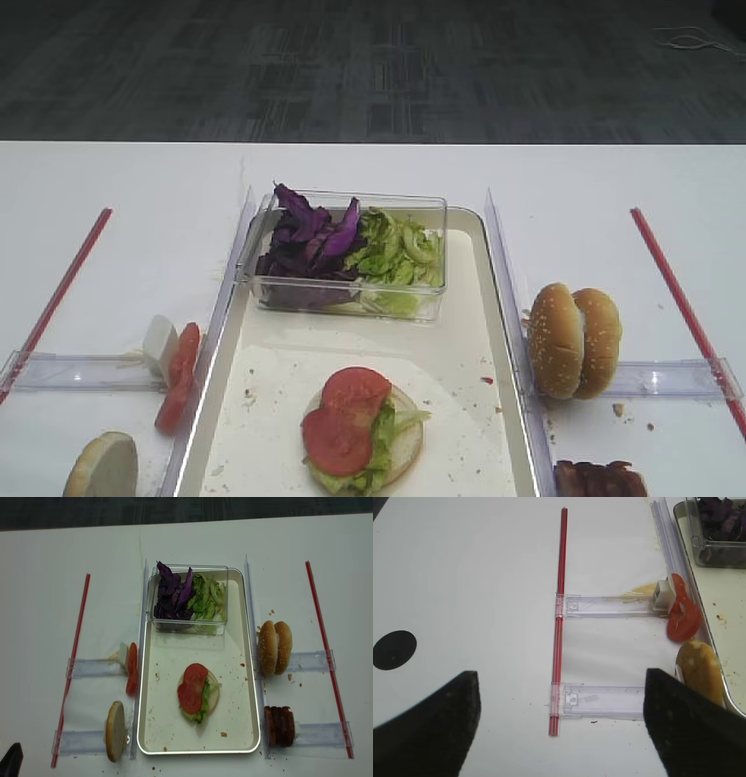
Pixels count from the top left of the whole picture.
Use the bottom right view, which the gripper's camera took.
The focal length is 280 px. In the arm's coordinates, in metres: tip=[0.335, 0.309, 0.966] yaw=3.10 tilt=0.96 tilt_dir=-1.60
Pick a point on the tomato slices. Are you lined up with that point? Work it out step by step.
Tomato slices: pixel (682, 614)
Where the gripper would land if lowered vertically: (564, 763)
Gap right in the picture ≈ 0.154 m
Gap up in the picture ≈ 0.170 m
Picture right, in the arm's axes = (cos(yaw), sin(yaw)) = (cos(3.10), sin(3.10)) = (-0.999, 0.042)
Picture up, in the arm's axes = (-sin(yaw), cos(yaw)) = (-0.042, -0.999)
Move = gap right × picture right + gap up × picture up = 0.154 × (-0.999, 0.042) + 0.170 × (-0.042, -0.999) = (-0.161, -0.163) m
New position = tip + move = (0.335, 0.309) + (-0.161, -0.163) = (0.174, 0.146) m
Length of the move = √((-0.161)² + (-0.163)²) = 0.229 m
Lined up (within 0.02 m)? 0.229 ≥ 0.02, so no
